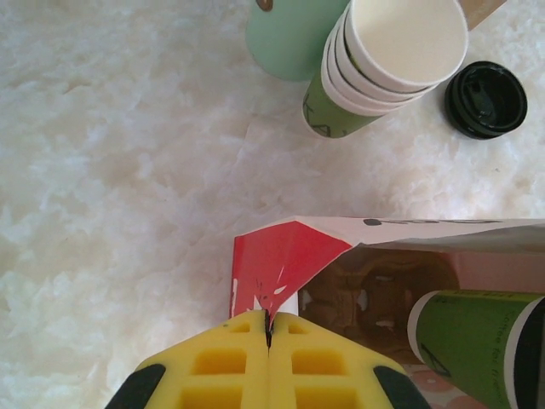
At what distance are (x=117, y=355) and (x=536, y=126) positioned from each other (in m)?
0.556

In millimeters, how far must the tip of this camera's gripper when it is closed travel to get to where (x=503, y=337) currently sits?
145

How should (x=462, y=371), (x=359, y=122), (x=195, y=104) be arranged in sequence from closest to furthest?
(x=462, y=371)
(x=359, y=122)
(x=195, y=104)

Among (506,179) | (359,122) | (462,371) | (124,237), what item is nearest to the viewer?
(462,371)

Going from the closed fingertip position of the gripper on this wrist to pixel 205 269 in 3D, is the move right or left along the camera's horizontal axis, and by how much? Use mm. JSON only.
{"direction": "left", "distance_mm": 61}

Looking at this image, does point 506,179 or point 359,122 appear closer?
point 359,122

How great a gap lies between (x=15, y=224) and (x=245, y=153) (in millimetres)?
227

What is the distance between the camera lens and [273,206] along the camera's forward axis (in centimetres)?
35.3

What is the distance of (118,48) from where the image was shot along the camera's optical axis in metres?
0.344

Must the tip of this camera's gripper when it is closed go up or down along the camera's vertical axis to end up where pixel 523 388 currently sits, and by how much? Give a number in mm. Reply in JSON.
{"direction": "down", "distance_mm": 50}

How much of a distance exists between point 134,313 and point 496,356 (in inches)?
11.19

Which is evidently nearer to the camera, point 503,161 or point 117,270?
point 117,270

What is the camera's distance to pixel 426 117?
1.313 ft

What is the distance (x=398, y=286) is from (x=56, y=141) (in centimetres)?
35.0

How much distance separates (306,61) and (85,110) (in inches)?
8.92

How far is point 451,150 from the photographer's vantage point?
0.401 meters

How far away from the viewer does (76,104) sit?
33.0 centimetres

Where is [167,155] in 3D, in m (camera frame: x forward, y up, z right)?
(0.340, 0.053, -0.101)

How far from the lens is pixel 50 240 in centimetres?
31.0

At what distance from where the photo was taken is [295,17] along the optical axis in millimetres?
278

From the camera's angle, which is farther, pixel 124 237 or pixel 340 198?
pixel 340 198

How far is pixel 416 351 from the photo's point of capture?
242mm

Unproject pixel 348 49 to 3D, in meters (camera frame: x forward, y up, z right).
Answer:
(0.228, 0.108, 0.056)

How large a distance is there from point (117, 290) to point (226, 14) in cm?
31.4

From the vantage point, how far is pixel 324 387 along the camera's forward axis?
2.33 inches

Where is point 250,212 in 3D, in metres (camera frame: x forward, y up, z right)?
(0.348, -0.005, -0.017)

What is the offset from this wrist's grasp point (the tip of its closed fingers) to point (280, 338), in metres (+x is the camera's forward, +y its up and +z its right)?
(-0.019, 0.005, 0.002)
